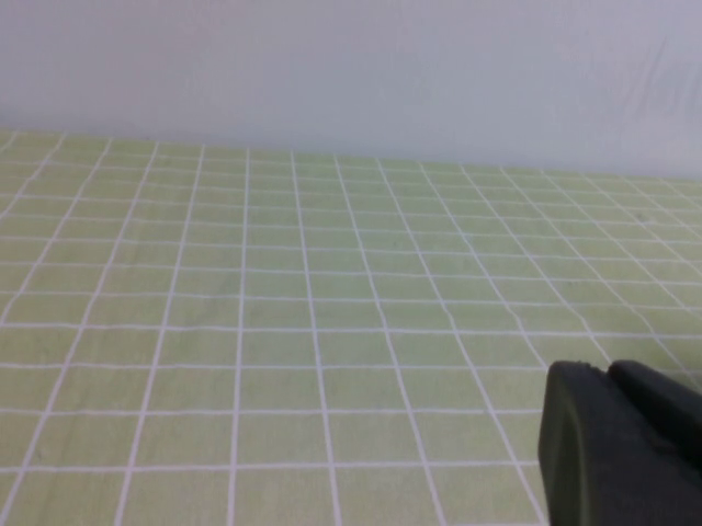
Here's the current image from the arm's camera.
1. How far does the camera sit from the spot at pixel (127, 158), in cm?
66.9 cm.
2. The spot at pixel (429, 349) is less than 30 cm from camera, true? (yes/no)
No.
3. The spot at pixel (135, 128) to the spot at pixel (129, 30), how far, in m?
0.100 m.
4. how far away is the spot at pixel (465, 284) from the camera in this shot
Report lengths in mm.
515 mm.
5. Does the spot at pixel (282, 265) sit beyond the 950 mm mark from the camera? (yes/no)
No.
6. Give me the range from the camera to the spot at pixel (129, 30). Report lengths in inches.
25.3 in.
